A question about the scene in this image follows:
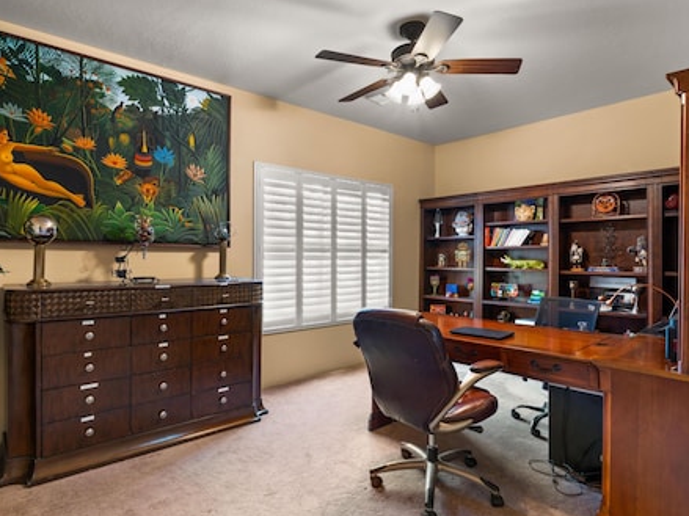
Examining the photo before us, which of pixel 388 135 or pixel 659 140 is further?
pixel 388 135

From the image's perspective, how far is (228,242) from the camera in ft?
11.9

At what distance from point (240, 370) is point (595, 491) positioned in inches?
93.0

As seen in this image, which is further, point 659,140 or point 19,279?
point 659,140

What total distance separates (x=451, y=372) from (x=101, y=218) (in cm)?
260

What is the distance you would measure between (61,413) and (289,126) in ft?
9.84

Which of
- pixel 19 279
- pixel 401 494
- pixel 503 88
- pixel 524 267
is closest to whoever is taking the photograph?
pixel 401 494

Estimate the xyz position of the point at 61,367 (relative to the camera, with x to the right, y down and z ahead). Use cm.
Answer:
(-164, 64, 248)

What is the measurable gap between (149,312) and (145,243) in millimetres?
612

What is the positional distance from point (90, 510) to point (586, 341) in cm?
280

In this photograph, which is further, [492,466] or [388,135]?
[388,135]

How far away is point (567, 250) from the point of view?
14.6ft

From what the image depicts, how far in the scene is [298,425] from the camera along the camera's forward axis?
3.19m

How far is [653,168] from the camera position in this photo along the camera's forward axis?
155 inches

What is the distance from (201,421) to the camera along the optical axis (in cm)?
303

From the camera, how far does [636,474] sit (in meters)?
1.94

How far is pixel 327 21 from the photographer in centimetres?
272

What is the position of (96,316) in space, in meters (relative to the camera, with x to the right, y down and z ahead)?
(-1.50, 0.35, 2.60)

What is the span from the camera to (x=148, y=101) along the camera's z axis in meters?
3.31

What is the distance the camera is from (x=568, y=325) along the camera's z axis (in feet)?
11.1

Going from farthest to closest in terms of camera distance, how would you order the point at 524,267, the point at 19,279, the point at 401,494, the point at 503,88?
the point at 524,267 → the point at 503,88 → the point at 19,279 → the point at 401,494

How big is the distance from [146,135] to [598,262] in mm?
4259

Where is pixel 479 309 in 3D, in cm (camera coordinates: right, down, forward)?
(152, 58, 489)
